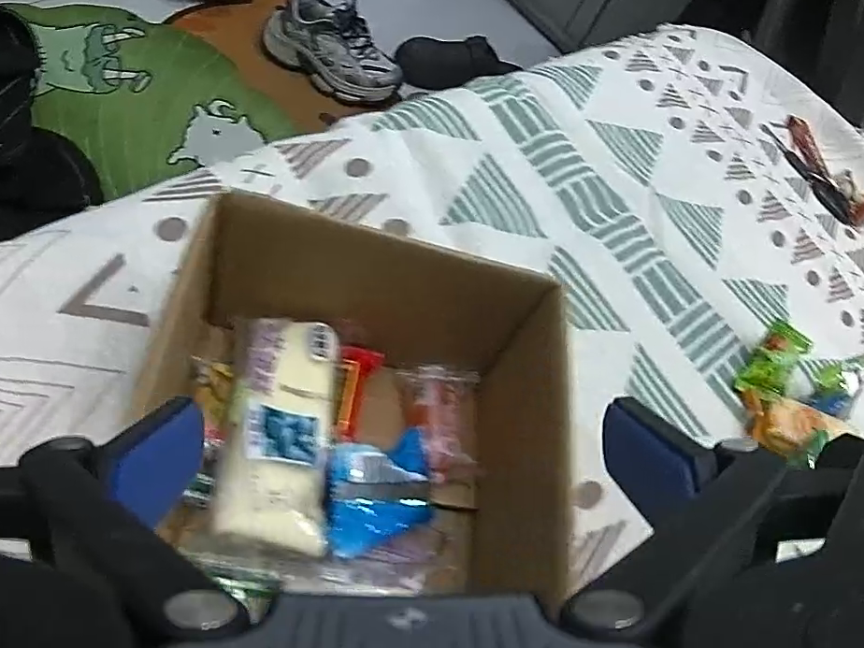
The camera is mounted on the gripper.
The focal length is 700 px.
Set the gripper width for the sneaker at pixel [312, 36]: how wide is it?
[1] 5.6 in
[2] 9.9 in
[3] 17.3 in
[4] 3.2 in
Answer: 1
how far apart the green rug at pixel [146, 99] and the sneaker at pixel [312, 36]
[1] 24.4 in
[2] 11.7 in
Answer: 2
